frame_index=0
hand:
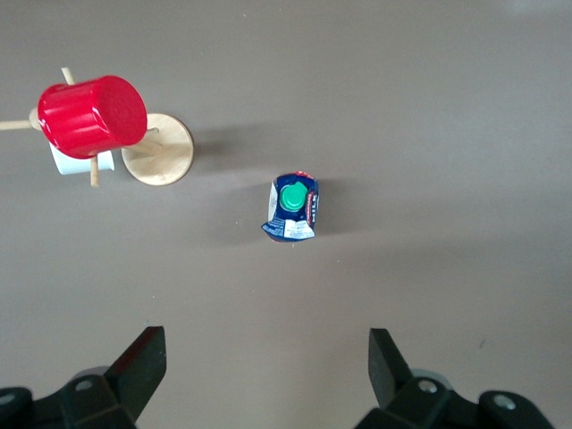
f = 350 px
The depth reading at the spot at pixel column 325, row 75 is 23.4 in.
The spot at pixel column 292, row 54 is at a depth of 23.3 in.
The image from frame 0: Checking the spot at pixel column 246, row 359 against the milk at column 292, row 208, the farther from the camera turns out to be the spot at pixel column 246, row 359.
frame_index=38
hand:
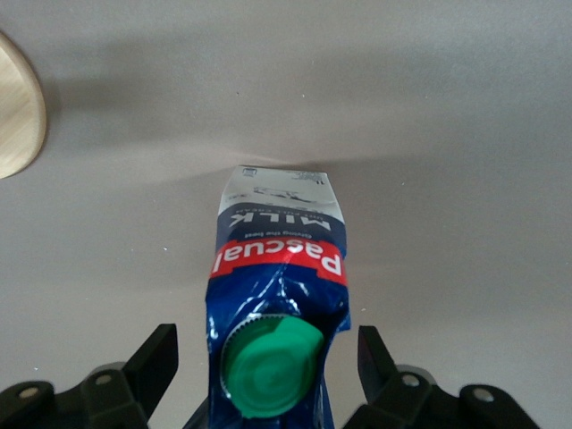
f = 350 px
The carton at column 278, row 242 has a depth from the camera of 5.2 in.
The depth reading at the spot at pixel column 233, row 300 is 4.5 in.
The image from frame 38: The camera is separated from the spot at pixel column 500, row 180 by 11.5 in.
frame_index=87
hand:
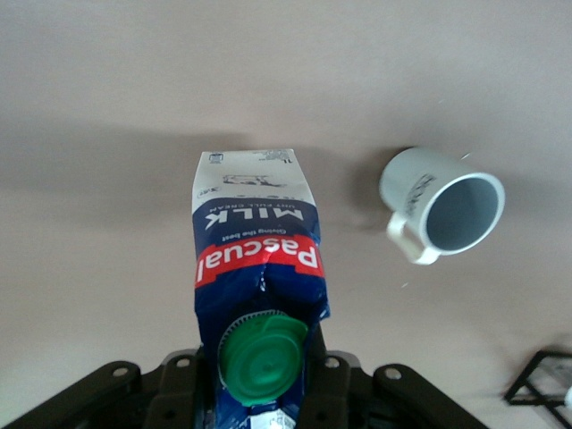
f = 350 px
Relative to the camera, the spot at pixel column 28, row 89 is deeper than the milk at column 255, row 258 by 6.3 in.
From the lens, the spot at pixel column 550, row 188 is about 17.5 in away.
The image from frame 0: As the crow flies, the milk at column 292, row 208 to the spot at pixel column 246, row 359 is 14.4 in.
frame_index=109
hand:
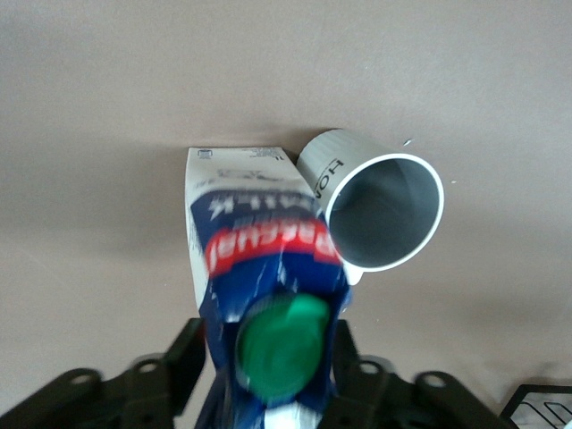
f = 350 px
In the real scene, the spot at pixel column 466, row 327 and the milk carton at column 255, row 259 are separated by 15.5 in, point to point.
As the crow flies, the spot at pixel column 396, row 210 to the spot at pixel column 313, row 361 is 6.1 in.
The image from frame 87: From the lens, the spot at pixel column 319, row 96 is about 13.2 in away.
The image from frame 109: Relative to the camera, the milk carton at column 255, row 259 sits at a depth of 5.2 in.
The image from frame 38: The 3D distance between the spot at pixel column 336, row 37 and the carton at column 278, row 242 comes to 7.3 in.
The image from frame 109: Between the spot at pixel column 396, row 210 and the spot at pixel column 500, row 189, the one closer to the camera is the spot at pixel column 396, row 210.
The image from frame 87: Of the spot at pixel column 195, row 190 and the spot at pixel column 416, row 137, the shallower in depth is the spot at pixel column 195, row 190.
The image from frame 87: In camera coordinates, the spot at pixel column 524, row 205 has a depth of 17.7 in.
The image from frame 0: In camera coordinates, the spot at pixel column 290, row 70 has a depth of 23.4 in.
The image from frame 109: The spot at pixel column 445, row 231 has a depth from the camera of 14.0 in.
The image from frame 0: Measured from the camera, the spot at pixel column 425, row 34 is 23.1 in away.
